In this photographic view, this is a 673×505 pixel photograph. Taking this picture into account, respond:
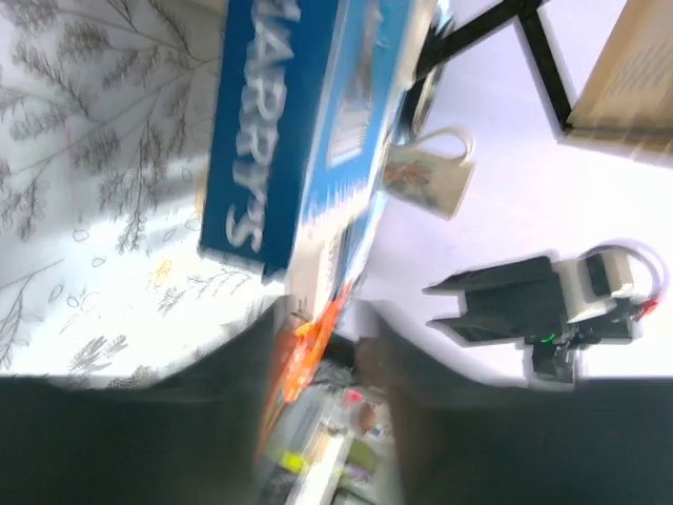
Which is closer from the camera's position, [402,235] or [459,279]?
[459,279]

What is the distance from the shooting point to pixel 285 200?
0.116 meters

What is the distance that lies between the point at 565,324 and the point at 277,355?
14.37 inches

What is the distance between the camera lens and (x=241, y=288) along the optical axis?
29.4cm

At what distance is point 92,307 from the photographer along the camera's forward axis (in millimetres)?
154

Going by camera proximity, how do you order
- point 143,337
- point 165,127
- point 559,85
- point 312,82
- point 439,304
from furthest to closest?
point 439,304, point 559,85, point 143,337, point 165,127, point 312,82

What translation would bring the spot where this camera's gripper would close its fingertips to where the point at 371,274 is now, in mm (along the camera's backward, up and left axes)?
(-896, -27, -111)

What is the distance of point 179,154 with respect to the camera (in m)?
0.169

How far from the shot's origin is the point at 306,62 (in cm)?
10.4

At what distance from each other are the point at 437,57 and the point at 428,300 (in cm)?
65.5

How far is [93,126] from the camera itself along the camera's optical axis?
124 mm

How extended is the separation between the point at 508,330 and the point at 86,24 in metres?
0.381

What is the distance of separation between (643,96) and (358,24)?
1.033 ft

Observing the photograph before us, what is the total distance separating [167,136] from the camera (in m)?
0.158

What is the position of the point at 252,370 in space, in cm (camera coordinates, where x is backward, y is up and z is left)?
(-8.1, -2.3, 1.5)

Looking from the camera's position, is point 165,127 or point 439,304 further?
point 439,304

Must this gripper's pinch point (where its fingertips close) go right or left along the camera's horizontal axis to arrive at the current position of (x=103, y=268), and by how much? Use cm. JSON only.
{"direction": "left", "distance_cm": 8.2}

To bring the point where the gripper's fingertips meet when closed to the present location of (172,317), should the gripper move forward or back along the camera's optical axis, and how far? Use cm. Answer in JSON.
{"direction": "forward", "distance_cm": 6.5}

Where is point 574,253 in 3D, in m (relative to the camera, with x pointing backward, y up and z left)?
(-0.881, 0.007, -0.531)

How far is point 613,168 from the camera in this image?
2.666ft

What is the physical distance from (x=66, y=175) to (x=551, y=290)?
0.398m

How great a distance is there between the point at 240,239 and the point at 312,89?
0.046 meters

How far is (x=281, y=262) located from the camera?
0.398 feet

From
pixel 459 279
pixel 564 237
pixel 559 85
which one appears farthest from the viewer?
pixel 564 237

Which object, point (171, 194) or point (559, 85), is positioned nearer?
point (171, 194)

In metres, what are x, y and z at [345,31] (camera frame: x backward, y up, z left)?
(-0.104, 0.057, -0.004)

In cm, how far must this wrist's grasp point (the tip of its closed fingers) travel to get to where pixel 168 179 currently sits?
8.3
